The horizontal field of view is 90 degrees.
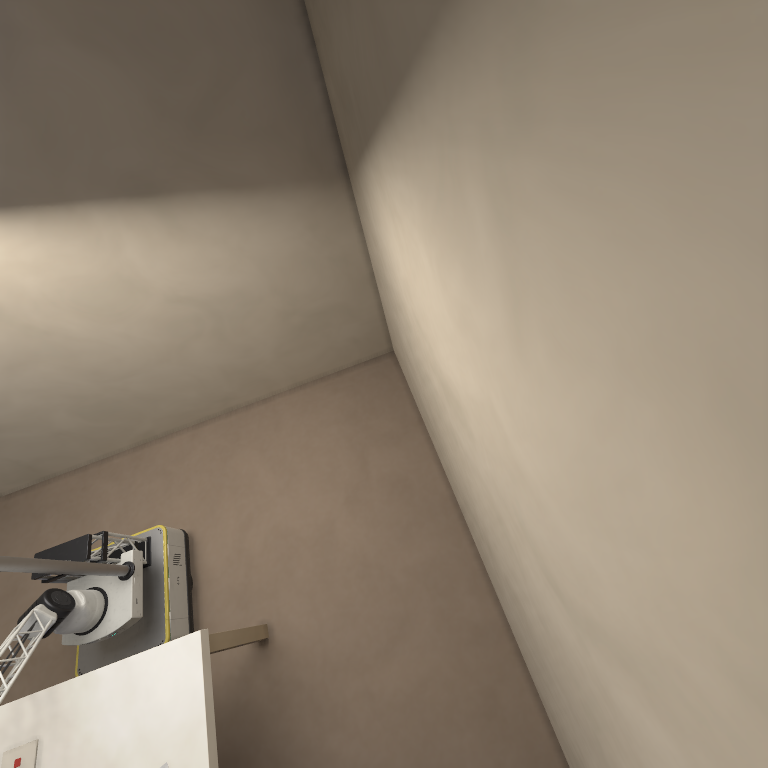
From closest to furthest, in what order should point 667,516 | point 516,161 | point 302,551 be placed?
point 667,516 → point 516,161 → point 302,551

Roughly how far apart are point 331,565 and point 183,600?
862 mm

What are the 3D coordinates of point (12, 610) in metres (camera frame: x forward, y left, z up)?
(2.474, 2.407, -1.468)

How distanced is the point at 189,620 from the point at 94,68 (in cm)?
254.6

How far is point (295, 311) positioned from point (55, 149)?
3.934ft

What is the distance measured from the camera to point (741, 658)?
31.9 cm

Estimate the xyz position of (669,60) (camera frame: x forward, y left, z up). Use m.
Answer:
(0.202, -0.151, 0.171)

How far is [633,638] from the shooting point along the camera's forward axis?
20.46 inches

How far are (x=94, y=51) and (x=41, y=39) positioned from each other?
124mm

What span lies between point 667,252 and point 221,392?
109.92 inches

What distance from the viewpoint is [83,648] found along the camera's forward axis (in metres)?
2.03

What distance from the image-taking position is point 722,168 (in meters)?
0.20

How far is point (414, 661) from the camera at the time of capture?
2002 mm

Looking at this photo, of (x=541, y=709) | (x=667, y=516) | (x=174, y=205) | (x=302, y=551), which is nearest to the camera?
(x=667, y=516)

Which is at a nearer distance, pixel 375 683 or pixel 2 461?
pixel 375 683

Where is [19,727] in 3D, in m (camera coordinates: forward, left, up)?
(1.521, 1.452, -1.368)

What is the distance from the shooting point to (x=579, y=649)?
0.81 m

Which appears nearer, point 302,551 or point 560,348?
point 560,348

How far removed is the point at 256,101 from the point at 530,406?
1.48 metres

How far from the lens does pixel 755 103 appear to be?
0.567ft

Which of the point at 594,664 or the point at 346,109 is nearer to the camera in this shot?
the point at 594,664

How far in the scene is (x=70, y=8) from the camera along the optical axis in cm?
106.2

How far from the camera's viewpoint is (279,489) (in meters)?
2.57
